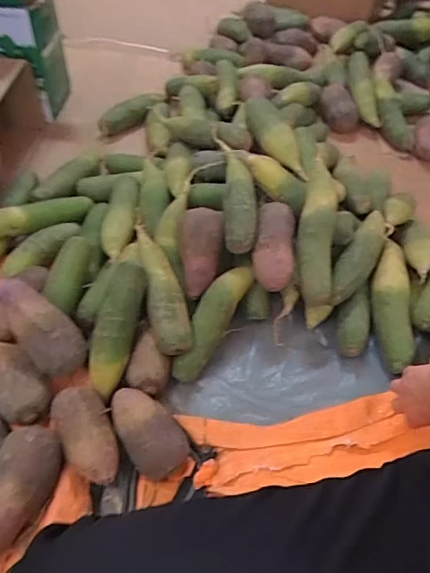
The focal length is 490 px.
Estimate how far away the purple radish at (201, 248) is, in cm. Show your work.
Edges: (198, 207), (198, 298)
Actual size ≈ 14.3 cm
Apparent size = 298 − 207 = 91 px
Distance from the camera = focal length × actual size ÷ apparent size = 490 × 14.3 ÷ 91 = 77.0 cm
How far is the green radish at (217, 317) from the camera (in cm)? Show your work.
Edges: (243, 265), (179, 381)
Actual size ≈ 20.5 cm
Apparent size = √((243 − 179)² + (381 − 265)²) = 132 px
Distance from the camera = focal length × actual size ÷ apparent size = 490 × 20.5 ÷ 132 = 76.1 cm
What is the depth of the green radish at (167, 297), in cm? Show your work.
Edges: (143, 225), (169, 356)
Actual size ≈ 20.3 cm
Apparent size = √((169 − 143)² + (356 − 225)²) = 134 px
Distance from the camera = focal length × actual size ÷ apparent size = 490 × 20.3 ÷ 134 = 74.2 cm
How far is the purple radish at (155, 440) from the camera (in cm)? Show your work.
Edges: (120, 388), (170, 475)
Actual size ≈ 14.0 cm
Apparent size = √((170 − 120)² + (475 − 388)²) = 100 px
Distance from the camera = focal length × actual size ÷ apparent size = 490 × 14.0 ÷ 100 = 68.6 cm
